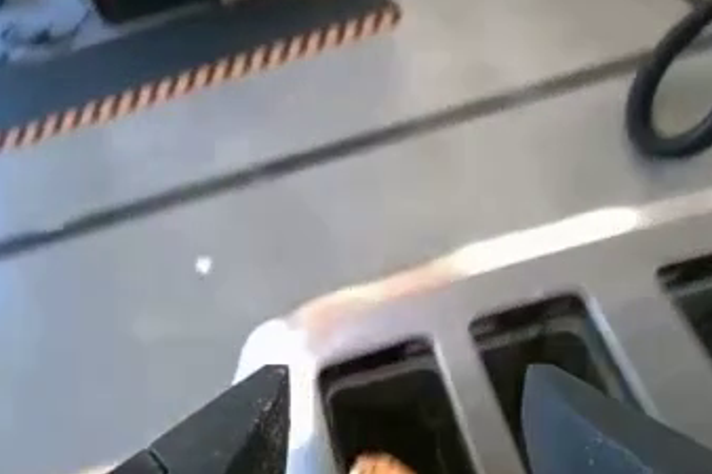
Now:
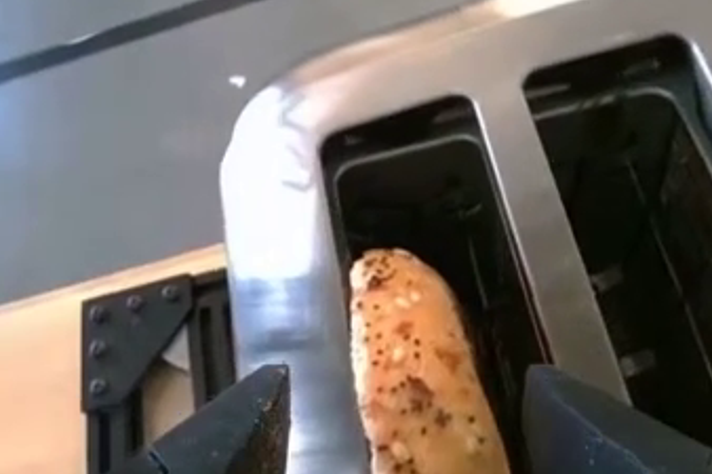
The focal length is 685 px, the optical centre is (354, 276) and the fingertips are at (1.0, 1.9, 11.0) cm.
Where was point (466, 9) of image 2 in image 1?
[425, 265]
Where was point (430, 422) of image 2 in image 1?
out of view
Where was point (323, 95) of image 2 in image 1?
[319, 333]
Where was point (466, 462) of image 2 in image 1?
out of view
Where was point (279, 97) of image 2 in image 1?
[284, 333]
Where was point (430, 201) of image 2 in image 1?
[403, 412]
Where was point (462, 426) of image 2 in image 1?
out of view
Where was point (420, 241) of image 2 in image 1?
[396, 449]
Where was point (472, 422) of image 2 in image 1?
out of view
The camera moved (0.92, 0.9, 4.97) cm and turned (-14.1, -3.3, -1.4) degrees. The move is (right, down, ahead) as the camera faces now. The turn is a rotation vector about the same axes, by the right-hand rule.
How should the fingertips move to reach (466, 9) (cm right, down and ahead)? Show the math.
Same point in image 1: (425, 265)
Lens distortion: small
Corrected for the turn = (425, 265) rotated by (14.1, 3.3, 1.4) degrees = (471, 94)
Shift in y = 94 - 9 = 85 px
Pixels from centre = 94 - 276 = -182 px
Depth = (focal length · move down - pixels from centre · move ahead) / shift = (685 · 0.9 - (-182) · 4.97) / 85 = (616.5 - (-904.54)) / 85 = 1521.04 / 85 = 17.9 cm
Right of the camera = (x - centre x) · depth / focal length = (466 - 354) · 17.9 / 685 = 2.9 cm
Down from the camera = (y - centre y) · depth / focal length = (9 - 276) · 17.9 / 685 = -7.0 cm
Offset = (right, down, depth) - fingertips = (2.9, -7.0, 17.9) - (1.0, 1.9, 11.0) = (1.9, -8.9, 6.9) cm
Between the fingers? no
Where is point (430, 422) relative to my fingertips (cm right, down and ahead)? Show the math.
Same point in image 1: out of view, so can't triangulate
Depth by eye ≈ 11.6 cm
Right of the camera = (x - centre x) · depth / focal length = (430 - 354) · 11.6 / 685 = 1.3 cm
Down from the camera = (y - centre y) · depth / focal length = (422 - 276) · 11.6 / 685 = 2.5 cm
Offset = (right, down, depth) - fingertips = (1.3, 2.5, 11.6) - (1.0, 1.9, 11.0) = (0.3, 0.6, 0.6) cm
Between the fingers? yes
